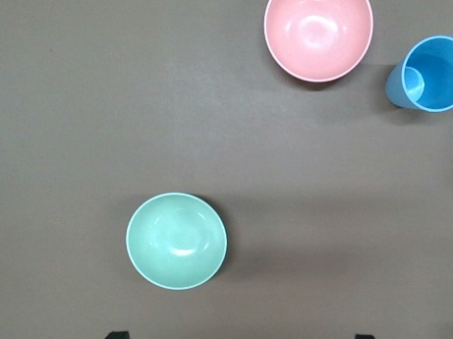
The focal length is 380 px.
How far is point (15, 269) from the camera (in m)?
0.566
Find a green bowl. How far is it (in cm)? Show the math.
Pixel: (175, 232)
Edges: (126, 241), (226, 241)
Size in the image = 226 − 126 = 100 px
Actual size ≈ 13.6 cm
Distance = focal length × actual size ÷ size in the image = 380 × 13.6 ÷ 100 = 51.7 cm
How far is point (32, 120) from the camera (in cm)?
52.9
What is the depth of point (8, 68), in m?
0.517
